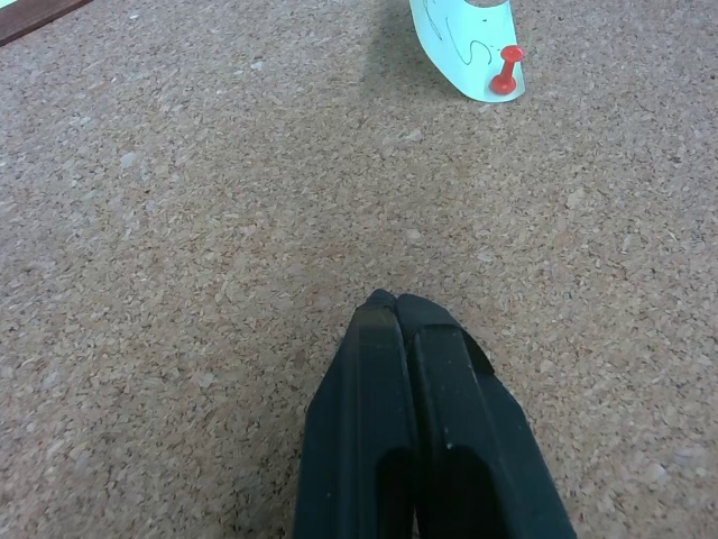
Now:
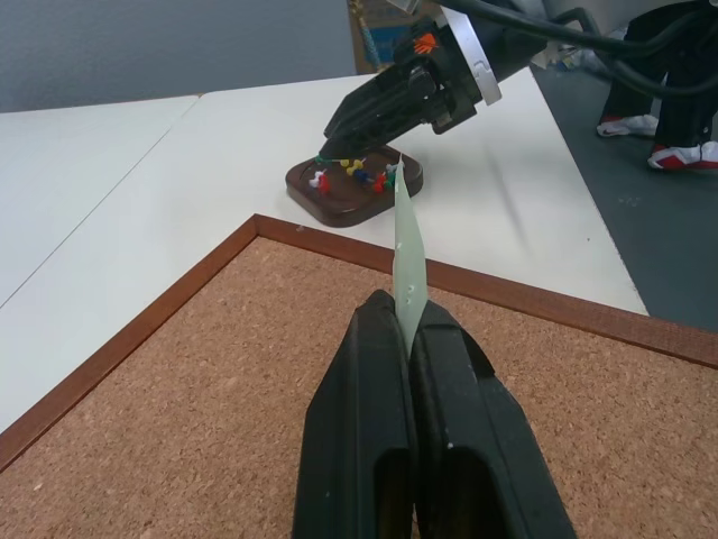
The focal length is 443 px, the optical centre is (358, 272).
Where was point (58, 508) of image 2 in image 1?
[161, 34]
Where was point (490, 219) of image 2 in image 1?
out of view
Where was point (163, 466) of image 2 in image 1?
[273, 21]
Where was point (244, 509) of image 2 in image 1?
[364, 62]
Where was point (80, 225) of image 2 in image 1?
out of view
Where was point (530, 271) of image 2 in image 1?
out of view
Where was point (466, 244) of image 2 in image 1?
out of view
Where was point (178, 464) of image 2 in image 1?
[290, 22]
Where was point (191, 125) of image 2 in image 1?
out of view
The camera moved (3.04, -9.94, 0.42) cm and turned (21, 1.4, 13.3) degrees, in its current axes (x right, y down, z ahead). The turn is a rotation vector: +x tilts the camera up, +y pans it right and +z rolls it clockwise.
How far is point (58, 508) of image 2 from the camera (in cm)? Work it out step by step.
Match in image 1: (161, 34)
Lens distortion: small
With the camera's turn undone = (161, 34) rotated by (-21, -1.4, -13.3) degrees = (140, 259)
Disparity in y = 259 - 508 = -249 px
Pixels from centre = 259 - 272 = -13 px
Depth = (focal length × move down - pixels from centre × move ahead) / disparity = (443 × (-9.94) - (-13) × 0.42) / (-249) = (-4403.42 - (-5.46)) / (-249) = -4397.96 / (-249) = 17.7 cm
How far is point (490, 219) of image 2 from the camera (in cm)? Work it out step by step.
Match in image 1: out of view, so can't triangulate
Depth by eye ≈ 28.6 cm
